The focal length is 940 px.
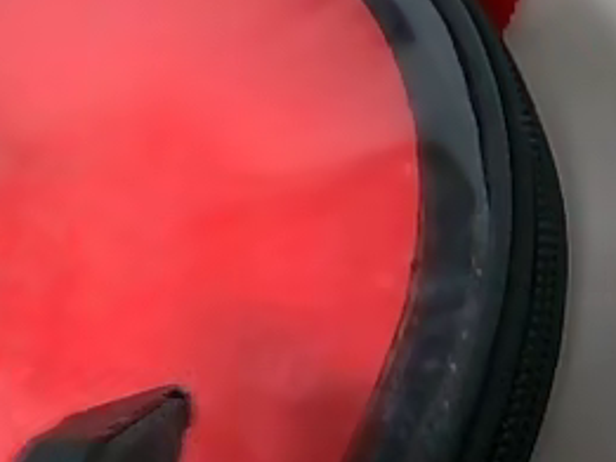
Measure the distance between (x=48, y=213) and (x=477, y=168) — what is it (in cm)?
7.8

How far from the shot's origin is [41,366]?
148 mm

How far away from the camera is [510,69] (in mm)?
120

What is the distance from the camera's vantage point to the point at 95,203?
0.15 meters

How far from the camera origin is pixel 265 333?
126 millimetres

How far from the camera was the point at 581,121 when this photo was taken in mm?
136

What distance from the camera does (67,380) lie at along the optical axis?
0.468 ft

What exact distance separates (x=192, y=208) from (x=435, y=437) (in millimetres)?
58

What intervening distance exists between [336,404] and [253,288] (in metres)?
0.02

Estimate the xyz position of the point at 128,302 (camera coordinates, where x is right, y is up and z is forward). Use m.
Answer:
(-0.027, -0.011, 0.143)

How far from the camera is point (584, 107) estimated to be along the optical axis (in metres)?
0.14

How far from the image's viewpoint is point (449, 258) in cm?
11.2

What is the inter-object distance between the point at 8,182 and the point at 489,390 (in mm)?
102

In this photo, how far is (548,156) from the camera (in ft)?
0.41

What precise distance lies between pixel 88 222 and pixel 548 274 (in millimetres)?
77

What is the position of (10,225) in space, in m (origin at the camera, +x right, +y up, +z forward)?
(-0.050, 0.001, 0.164)

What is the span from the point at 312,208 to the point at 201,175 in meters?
0.02

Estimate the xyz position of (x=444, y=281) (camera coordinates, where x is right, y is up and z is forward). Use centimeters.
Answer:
(1.6, -0.6, 11.1)
